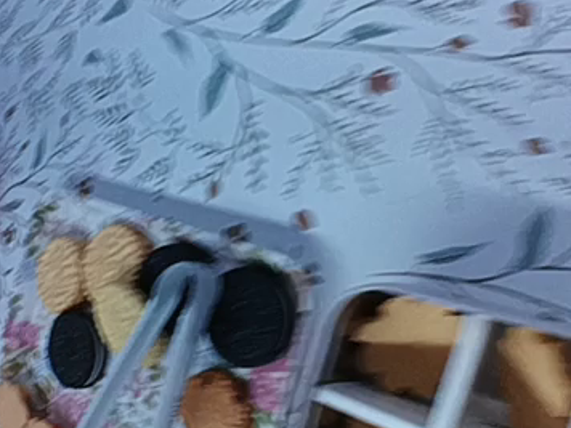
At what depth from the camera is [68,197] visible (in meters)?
0.337

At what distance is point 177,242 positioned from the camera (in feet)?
0.904

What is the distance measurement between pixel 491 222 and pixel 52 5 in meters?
0.394

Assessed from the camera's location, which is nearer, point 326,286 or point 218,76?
point 326,286

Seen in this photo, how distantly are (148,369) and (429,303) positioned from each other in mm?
160

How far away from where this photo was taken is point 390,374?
0.197m

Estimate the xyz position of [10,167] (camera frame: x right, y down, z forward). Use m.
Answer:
(-0.216, -0.035, 0.392)

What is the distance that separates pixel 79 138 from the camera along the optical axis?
35.2 centimetres

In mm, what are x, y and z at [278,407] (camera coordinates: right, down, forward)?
(-4, 89, 240)

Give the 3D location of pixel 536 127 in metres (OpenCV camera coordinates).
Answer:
(0.105, -0.036, 0.211)

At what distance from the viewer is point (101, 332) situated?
0.283 m

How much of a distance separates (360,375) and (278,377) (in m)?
0.055

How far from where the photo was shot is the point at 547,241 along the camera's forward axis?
0.657ft

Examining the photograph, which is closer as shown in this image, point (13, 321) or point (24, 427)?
point (24, 427)

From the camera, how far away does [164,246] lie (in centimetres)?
27.8

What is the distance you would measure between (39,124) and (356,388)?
31.5 cm

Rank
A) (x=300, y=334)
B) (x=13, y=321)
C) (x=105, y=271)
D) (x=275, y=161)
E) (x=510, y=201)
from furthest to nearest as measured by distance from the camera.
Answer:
(x=13, y=321) → (x=105, y=271) → (x=275, y=161) → (x=300, y=334) → (x=510, y=201)

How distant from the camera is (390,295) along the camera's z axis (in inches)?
7.56

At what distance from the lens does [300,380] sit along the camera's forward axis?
0.755 ft

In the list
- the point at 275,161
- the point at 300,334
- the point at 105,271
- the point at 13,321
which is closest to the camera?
the point at 300,334

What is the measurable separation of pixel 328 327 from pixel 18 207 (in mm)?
292

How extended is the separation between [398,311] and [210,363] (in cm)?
10.9

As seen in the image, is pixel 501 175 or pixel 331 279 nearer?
pixel 501 175
